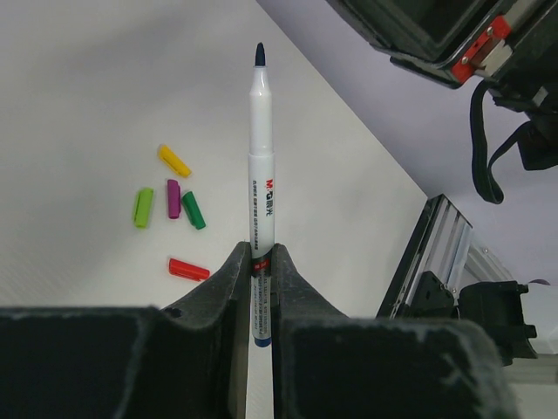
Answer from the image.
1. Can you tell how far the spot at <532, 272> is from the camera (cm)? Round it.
about 68 centimeters
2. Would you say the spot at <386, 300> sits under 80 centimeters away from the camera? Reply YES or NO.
YES
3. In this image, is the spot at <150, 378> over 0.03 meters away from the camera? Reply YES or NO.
YES
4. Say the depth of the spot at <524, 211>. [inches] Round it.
about 24 inches
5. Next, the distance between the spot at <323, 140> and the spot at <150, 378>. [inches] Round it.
about 20 inches
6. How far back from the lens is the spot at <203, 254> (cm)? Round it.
about 36 centimeters
